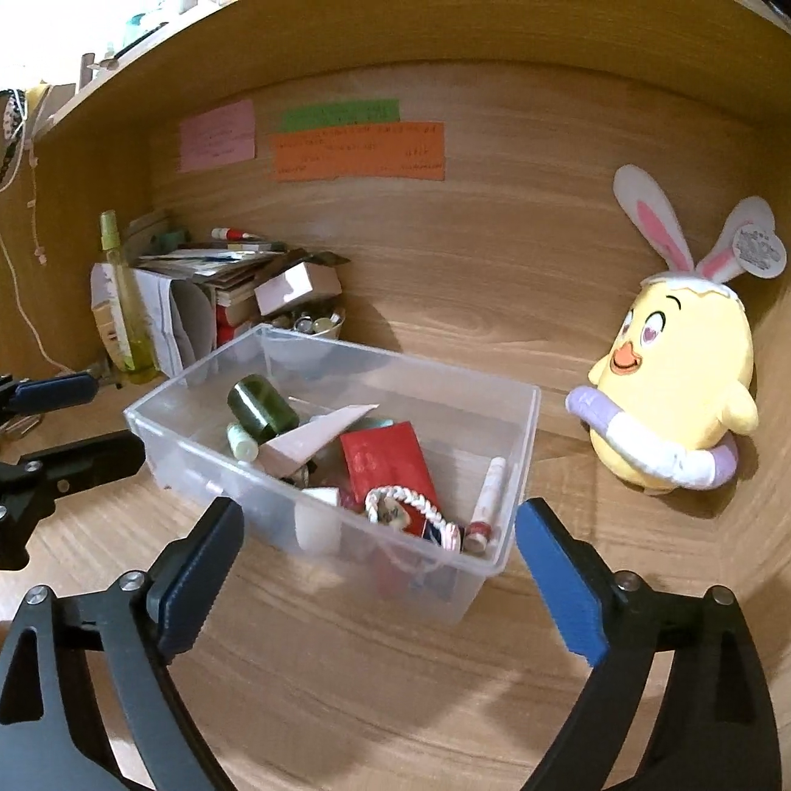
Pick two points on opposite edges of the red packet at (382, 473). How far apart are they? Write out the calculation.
True size ≈ 5.4 cm
Edge pixels: (351, 481), (425, 463)
Size in the image = √((425 - 351)² + (481 - 463)²) = 76 px
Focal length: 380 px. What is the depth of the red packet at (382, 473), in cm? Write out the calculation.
Distance from the camera = focal length · true size / size in the image = 380 · 5.4 / 76 = 27.0 cm
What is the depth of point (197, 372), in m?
0.279
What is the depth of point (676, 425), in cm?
19.5
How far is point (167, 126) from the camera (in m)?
0.388
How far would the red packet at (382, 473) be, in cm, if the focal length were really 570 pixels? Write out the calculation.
Distance from the camera = focal length · true size / size in the image = 570 · 5.4 / 76 = 40.5 cm
